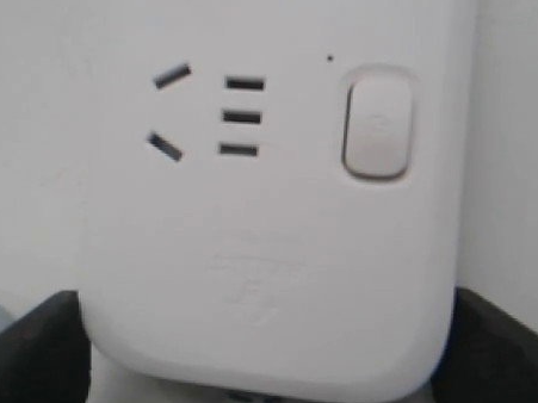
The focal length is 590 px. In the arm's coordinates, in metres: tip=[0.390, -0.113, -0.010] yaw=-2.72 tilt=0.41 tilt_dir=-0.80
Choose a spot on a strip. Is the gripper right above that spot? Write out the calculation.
Strip: pixel (260, 228)
Going straight down, the gripper lands at: (266, 356)
Gap right in the picture ≈ 0.001 m
Gap up in the picture ≈ 0.026 m
Picture right, in the arm's axes = (cos(yaw), sin(yaw)) = (cos(-2.72), sin(-2.72)) = (-0.912, -0.409)
Picture up, in the arm's axes = (-sin(yaw), cos(yaw)) = (0.409, -0.912)
Move = gap right · picture right + gap up · picture up = 0.001 · (-0.912, -0.409) + 0.026 · (0.409, -0.912) = (0.010, -0.024) m
New position = tip + move = (0.390, -0.113) + (0.010, -0.024) = (0.400, -0.137) m
Length of the move = √(0.010² + (-0.024)²) = 0.026 m
Lined up (within 0.02 m)? 0.026 ≥ 0.02, so no
